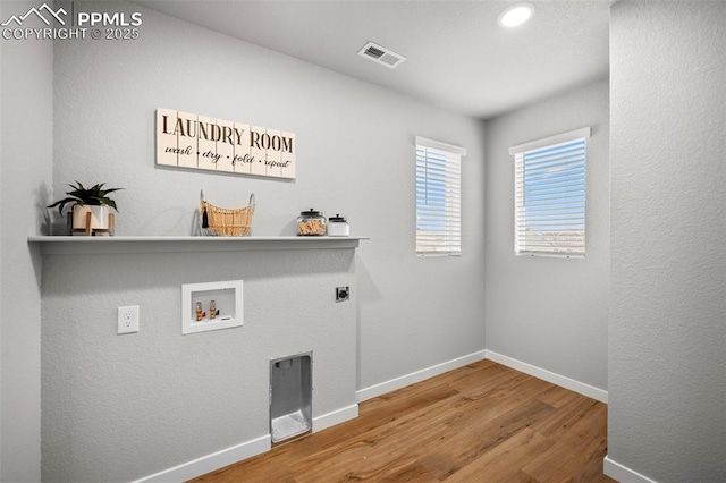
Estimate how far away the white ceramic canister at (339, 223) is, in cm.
221.9
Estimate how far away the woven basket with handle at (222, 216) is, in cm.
185.4
